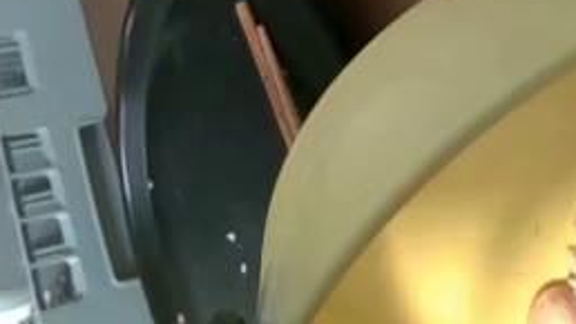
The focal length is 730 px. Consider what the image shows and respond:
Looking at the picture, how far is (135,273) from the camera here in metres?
0.648

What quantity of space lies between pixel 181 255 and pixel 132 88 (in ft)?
0.454

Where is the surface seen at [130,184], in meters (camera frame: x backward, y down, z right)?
(-0.608, 0.018, -0.133)

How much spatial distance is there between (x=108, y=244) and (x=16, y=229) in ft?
0.259

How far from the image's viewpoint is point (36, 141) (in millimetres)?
641

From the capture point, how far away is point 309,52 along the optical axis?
37.2 cm

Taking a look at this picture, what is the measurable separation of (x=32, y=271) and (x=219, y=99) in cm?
25.9

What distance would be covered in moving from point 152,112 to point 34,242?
0.519ft

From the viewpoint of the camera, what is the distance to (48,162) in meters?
0.641

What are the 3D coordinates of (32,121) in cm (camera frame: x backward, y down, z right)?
(-64.3, -3.6, -23.1)

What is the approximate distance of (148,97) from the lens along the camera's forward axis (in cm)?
57.3

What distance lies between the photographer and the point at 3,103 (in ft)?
2.087

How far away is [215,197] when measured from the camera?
0.507 m

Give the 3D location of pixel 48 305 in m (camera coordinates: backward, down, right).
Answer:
(-0.612, 0.118, -0.201)

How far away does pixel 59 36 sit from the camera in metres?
0.674

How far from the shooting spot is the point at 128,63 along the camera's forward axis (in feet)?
1.827
